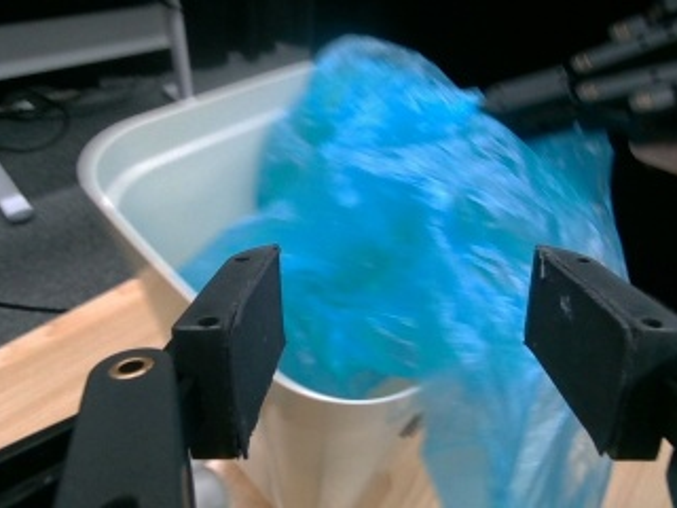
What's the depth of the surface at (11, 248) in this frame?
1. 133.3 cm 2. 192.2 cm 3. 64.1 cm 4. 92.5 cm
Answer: 1. 133.3 cm
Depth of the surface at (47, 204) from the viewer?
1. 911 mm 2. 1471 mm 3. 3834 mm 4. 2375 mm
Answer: 2. 1471 mm
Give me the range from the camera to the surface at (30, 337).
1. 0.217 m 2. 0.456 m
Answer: 2. 0.456 m
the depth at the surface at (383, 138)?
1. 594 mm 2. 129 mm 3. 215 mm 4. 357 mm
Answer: 3. 215 mm
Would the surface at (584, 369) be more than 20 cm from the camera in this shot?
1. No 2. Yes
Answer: 1. No
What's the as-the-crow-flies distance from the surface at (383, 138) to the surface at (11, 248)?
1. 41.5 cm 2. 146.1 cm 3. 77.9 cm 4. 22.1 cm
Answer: 2. 146.1 cm
